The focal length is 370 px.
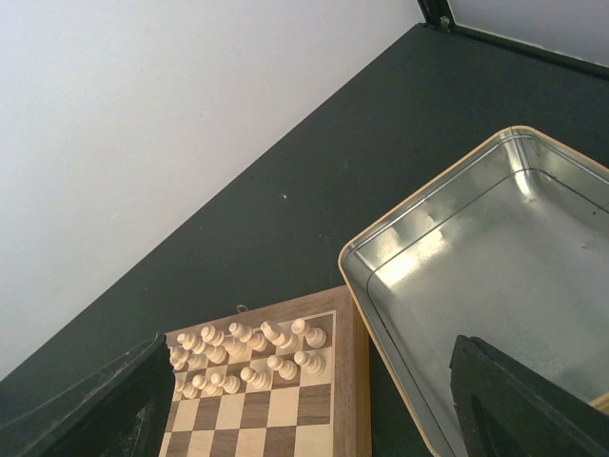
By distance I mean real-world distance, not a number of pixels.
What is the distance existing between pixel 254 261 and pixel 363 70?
355 millimetres

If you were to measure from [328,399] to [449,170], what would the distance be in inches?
8.08

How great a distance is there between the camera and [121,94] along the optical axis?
1.800 ft

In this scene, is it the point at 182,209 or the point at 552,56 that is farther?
the point at 182,209

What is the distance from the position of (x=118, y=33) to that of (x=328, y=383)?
1.703 ft

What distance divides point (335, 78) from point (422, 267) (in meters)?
0.41

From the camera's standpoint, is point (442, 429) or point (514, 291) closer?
point (442, 429)

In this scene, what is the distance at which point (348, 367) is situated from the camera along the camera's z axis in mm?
290

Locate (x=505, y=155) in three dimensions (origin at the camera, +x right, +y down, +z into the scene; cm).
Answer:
(16.8, -6.1, 30.2)

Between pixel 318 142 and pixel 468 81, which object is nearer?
pixel 468 81

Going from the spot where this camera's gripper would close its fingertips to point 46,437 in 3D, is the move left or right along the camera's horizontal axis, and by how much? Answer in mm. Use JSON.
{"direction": "left", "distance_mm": 39}

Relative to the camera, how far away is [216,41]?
54.0 centimetres

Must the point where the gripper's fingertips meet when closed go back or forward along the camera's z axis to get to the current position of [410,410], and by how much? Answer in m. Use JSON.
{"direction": "forward", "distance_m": 0.119}

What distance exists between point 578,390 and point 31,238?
0.77 meters

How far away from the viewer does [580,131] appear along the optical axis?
1.025 feet

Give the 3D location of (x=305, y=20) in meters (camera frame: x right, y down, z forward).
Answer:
(0.008, -0.314, 0.556)

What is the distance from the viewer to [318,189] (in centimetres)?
48.6

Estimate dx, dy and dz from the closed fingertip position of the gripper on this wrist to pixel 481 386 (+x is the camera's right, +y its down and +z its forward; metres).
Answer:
(0.036, 0.000, -0.018)

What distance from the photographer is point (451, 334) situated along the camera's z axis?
0.28 metres

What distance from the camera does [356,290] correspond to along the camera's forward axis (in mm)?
298

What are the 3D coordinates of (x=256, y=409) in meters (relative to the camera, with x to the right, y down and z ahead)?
(-0.038, 0.155, 0.319)

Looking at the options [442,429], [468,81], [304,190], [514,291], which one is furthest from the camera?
[304,190]

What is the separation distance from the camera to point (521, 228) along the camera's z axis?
0.966 ft

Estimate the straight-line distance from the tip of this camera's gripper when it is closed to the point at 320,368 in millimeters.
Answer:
220

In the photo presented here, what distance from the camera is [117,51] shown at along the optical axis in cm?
51.5

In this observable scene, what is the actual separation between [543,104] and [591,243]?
160 mm

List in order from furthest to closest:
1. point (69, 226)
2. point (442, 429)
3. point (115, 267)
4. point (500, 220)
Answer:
point (115, 267)
point (69, 226)
point (500, 220)
point (442, 429)
